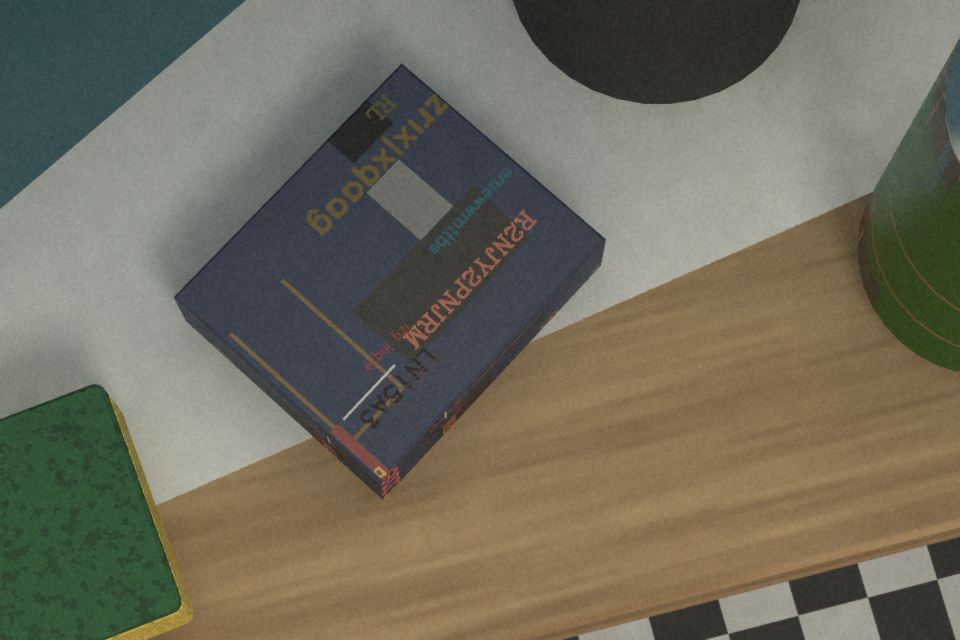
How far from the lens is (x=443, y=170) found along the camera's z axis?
22.20 inches

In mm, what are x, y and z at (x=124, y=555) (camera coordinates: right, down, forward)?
(-86, 57, 536)

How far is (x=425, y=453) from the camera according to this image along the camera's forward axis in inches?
22.46

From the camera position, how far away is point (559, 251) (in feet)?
1.83

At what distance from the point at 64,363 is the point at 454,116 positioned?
0.396ft

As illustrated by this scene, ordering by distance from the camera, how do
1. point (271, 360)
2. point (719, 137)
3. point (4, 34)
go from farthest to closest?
1. point (719, 137)
2. point (271, 360)
3. point (4, 34)

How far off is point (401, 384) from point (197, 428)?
0.197 ft

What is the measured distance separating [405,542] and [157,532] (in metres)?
0.07

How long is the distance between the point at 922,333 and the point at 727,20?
93 millimetres

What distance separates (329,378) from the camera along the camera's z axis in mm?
551

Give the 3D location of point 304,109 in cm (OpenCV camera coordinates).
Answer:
(-4.7, -5.7, 59.6)

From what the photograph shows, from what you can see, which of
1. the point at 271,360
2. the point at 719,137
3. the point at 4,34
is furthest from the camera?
the point at 719,137

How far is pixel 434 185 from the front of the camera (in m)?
0.56

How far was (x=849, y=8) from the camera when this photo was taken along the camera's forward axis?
60.3 cm

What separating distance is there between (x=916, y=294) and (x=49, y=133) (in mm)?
225

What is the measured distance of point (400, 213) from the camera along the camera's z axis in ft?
1.84

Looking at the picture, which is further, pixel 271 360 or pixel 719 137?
pixel 719 137

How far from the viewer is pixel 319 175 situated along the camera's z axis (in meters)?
0.56

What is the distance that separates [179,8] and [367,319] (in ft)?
0.32

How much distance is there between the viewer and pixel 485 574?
0.57 m

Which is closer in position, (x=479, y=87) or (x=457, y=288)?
(x=457, y=288)

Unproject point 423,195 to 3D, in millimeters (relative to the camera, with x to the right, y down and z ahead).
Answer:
(-14, -32, 562)
